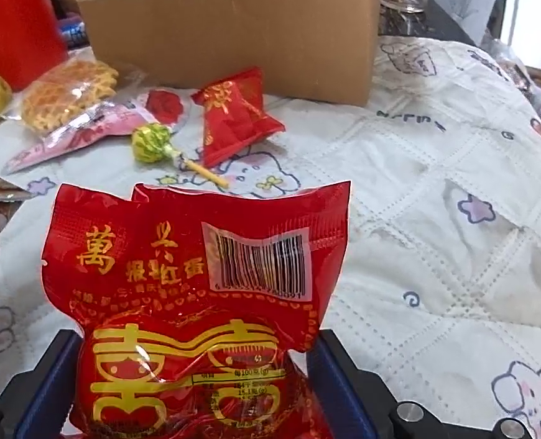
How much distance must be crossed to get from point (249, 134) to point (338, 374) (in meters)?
0.164

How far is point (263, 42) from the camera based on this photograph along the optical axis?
241 millimetres

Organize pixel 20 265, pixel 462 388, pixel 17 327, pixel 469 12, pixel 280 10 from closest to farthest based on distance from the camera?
pixel 462 388, pixel 17 327, pixel 20 265, pixel 280 10, pixel 469 12

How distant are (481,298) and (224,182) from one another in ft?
0.483

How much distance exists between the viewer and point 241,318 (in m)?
0.102

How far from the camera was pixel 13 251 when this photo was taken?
187 millimetres

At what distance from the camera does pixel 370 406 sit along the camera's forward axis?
3.06 inches

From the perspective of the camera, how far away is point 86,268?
3.79 inches

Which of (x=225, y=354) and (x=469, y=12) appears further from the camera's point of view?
(x=469, y=12)

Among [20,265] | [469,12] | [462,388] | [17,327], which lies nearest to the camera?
[462,388]

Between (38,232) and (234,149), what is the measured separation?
0.418ft

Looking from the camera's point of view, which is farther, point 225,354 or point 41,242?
point 41,242

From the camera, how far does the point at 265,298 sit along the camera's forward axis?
4.04 inches

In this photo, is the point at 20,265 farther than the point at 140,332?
Yes

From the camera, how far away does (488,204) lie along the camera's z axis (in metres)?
0.191

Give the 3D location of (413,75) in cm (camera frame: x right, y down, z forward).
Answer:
(12.6, -12.1, 29.5)

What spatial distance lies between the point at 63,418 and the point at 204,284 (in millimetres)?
54

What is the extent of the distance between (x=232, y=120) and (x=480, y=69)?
0.254 m

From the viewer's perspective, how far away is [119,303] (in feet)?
0.325

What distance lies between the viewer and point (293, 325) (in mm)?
105

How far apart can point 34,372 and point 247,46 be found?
0.775ft

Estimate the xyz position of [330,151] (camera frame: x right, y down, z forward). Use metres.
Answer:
(0.037, -0.041, 0.229)

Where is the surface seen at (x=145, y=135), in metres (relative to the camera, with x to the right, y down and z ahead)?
(-0.075, -0.053, 0.222)
